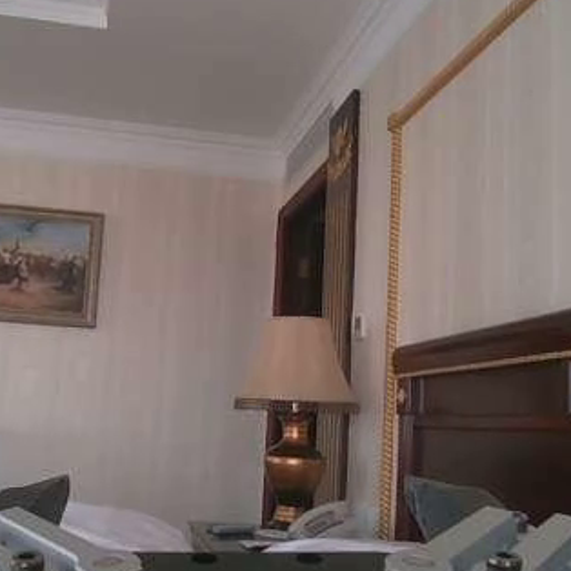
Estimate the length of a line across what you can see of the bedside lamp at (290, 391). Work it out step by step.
Actual size ≈ 56.3 cm
Edges: (268, 321), (319, 478)
Size in pixels = √((319 - 268)² + (478 - 321)²) = 165 px
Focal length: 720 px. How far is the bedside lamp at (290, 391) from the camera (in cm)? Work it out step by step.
Distance = focal length × actual size / size in pixels = 720 × 56.3 / 165 = 245.7 cm
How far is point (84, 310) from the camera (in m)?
3.643
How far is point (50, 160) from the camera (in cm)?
371.1
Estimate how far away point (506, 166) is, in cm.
167.0
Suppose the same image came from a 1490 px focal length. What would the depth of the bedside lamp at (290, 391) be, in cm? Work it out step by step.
Distance = focal length × actual size / size in pixels = 1490 × 56.3 / 165 = 508.4 cm
